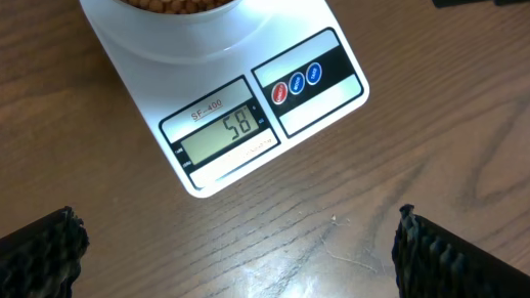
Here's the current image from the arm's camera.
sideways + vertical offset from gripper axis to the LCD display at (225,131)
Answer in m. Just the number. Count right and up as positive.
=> [-0.011, -0.038]
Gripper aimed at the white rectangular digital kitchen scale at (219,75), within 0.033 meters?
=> yes
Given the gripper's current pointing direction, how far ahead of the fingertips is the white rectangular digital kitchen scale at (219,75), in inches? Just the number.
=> 5.8
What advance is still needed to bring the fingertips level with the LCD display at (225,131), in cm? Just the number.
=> 13.1
